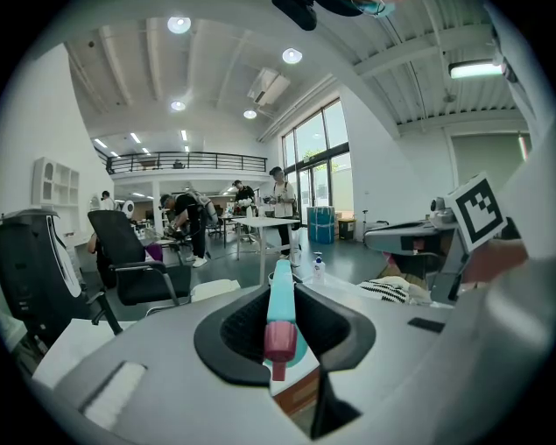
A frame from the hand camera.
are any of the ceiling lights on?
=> Yes, several are lit.
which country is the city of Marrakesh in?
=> Morocco
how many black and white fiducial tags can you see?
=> There is one fiducial tag, on the right side.
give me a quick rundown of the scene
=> It's a bright, high-ceilinged workspace seen through a wide-angle lens, with people around tables in the background and a railed upper level behind them. Tall windows are at the back, with chairs on the left and a cluttered desk on the right. In front, a teal object with a pinkish-red end sits between the dark gripper jaws.
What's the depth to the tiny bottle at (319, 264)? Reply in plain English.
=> 70 centimeters, roughly.
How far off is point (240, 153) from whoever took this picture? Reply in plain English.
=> Roughly 588 centimeters from the viewpoint.
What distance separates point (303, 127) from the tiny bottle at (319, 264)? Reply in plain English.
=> ~567 centimeters
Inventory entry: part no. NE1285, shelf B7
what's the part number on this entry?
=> NE1285
